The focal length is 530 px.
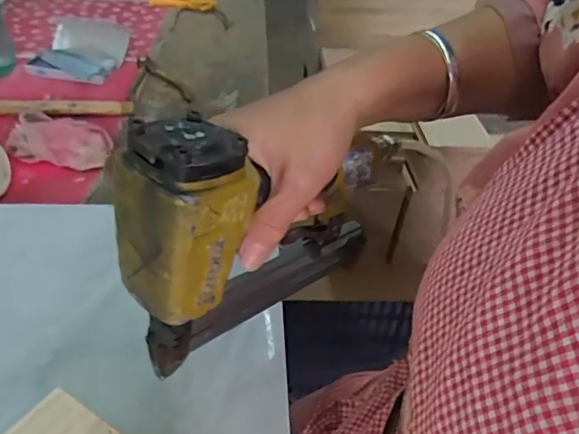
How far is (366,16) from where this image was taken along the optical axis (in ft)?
3.058

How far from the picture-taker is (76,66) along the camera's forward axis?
32.40 inches

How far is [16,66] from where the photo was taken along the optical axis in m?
0.860

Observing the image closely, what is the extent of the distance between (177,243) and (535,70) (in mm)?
262

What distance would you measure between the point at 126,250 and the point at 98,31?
2.388ft

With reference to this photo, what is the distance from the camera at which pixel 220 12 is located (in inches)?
41.25

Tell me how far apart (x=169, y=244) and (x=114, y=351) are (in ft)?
0.747

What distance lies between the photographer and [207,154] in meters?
0.257

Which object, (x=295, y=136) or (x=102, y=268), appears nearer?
(x=295, y=136)

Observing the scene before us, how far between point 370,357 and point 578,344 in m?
0.851

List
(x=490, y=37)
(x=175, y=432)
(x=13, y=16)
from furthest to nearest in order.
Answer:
(x=13, y=16), (x=175, y=432), (x=490, y=37)

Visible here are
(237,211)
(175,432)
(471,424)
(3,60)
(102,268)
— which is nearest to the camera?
(471,424)

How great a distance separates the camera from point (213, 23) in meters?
1.016

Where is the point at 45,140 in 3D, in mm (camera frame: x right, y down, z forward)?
(-284, -89, 627)

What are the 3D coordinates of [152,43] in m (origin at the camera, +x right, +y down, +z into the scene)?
(-0.237, -0.300, 0.928)

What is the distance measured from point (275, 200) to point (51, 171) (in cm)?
43.8

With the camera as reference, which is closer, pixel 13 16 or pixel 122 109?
pixel 122 109

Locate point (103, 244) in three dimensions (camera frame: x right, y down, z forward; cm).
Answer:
(-17.7, 2.7, 51.3)

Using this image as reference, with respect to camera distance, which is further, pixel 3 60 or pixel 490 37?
pixel 3 60

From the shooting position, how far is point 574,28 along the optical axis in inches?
11.95

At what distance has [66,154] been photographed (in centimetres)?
63.7

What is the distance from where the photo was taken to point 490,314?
0.186 meters

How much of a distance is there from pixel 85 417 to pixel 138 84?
57.4cm
